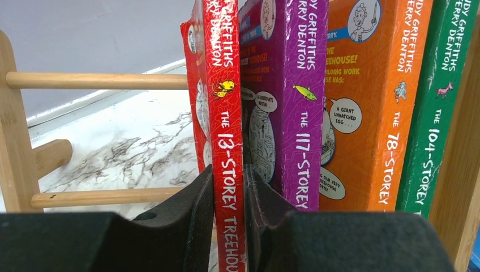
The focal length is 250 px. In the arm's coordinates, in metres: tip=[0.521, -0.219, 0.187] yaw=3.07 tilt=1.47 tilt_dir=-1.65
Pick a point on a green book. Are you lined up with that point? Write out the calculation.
Green book: at (454, 13)
Where the gripper would land if it went straight down: (230, 169)
Error right in the image ≈ 0.105 m
Error up in the image ≈ 0.051 m
Image right, in the arm's axes = (cos(yaw), sin(yaw)) = (cos(3.07), sin(3.07)) = (-0.997, 0.072)
Image up, in the arm's axes = (-sin(yaw), cos(yaw)) = (-0.072, -0.997)
Move = error right × image right + error up × image up = 0.105 × (-0.997, 0.072) + 0.051 × (-0.072, -0.997) = (-0.108, -0.043) m
Target = tip + move = (0.521, -0.219) + (-0.108, -0.043) = (0.413, -0.262) m
Length of the move = √((-0.108)² + (-0.043)²) = 0.116 m
Lined up (within 0.02 m)? 0.116 ≥ 0.02, so no
